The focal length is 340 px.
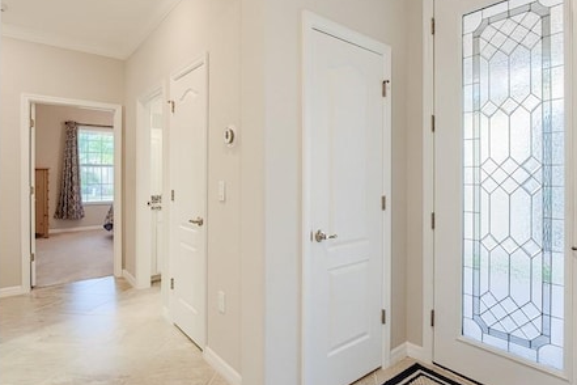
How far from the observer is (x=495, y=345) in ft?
6.49

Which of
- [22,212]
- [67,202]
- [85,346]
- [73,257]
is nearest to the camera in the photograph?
[85,346]

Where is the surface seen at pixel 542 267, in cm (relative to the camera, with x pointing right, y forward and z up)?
(138, 177, -40)

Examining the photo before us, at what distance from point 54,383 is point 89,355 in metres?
0.34

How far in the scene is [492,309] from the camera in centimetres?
199

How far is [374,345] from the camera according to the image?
227 cm

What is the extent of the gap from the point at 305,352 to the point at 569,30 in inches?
84.5

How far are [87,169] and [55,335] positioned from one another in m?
6.47

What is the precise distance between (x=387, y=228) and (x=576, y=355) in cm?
115

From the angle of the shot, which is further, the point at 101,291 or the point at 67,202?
the point at 67,202

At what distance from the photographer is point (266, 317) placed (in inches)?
67.6

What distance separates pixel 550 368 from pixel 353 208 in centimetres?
133

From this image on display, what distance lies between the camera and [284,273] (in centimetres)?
178

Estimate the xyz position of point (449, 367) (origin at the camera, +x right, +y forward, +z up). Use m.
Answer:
(1.05, 2.21, -1.13)

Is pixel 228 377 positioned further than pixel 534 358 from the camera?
Yes

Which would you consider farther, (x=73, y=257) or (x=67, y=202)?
(x=67, y=202)

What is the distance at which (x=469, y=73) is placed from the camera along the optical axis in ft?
6.66

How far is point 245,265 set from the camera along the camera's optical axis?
1.83 m

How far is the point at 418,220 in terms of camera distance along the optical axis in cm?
236

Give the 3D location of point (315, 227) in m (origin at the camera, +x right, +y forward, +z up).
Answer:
(0.16, 1.92, -0.19)

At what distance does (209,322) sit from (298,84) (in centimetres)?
178

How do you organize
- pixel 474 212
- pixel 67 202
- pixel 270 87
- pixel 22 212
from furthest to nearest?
pixel 67 202
pixel 22 212
pixel 474 212
pixel 270 87

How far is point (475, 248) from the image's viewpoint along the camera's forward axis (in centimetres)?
206
